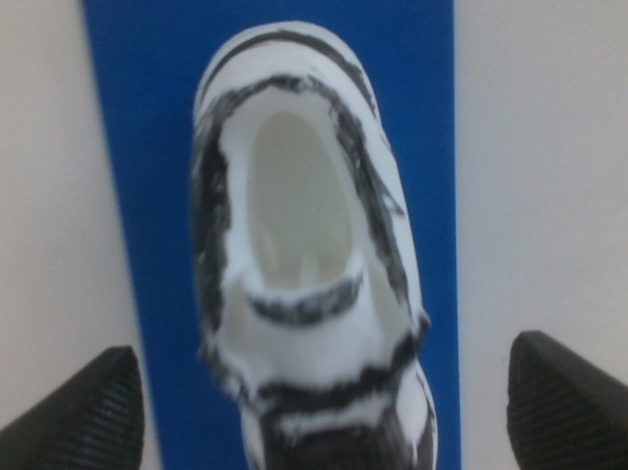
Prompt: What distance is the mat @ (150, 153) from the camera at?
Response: 183 millimeters

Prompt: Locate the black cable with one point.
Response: This photo doesn't show any black cable.

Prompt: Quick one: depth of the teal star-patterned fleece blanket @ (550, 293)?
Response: I can't spot any teal star-patterned fleece blanket.

